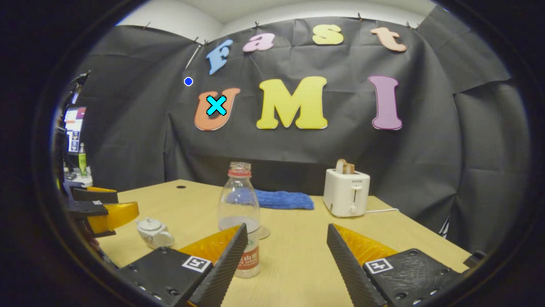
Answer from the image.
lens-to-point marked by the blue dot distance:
110.9 centimeters.
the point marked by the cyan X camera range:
93.8 centimeters.
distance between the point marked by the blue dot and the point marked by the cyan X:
54.2 centimeters.
